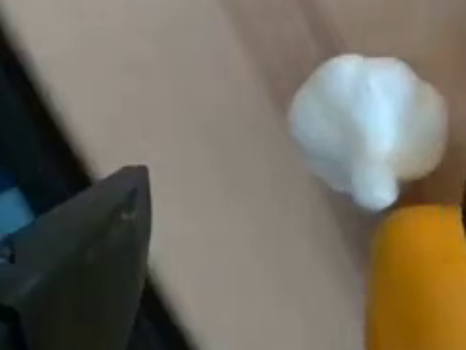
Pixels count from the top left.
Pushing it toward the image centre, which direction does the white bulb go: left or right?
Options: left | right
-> left
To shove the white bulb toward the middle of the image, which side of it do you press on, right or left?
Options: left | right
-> right
